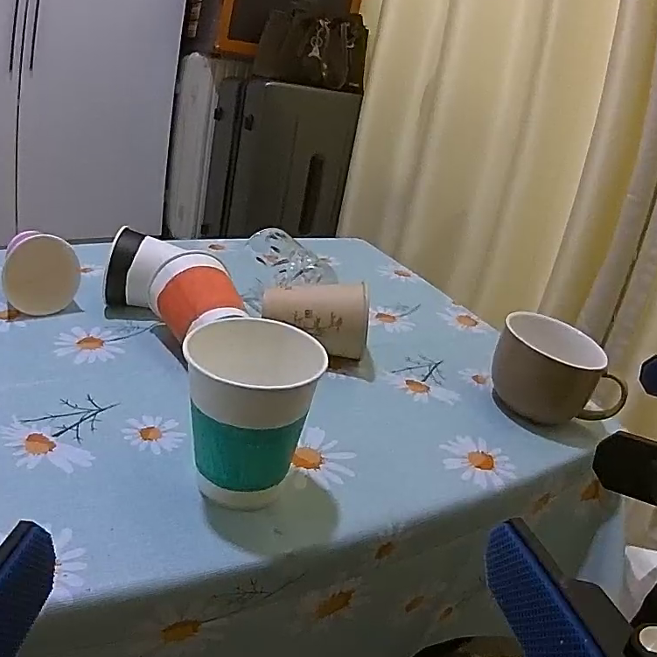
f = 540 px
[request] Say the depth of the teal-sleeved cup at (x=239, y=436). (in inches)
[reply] 10.7 in
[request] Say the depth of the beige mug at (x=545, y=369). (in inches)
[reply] 15.5 in
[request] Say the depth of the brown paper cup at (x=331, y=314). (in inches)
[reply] 17.3 in
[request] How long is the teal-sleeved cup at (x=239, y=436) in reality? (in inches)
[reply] 4.2 in
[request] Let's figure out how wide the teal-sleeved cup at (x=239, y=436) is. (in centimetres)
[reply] 6.1 cm
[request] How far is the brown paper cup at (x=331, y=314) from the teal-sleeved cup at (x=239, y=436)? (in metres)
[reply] 0.196 m
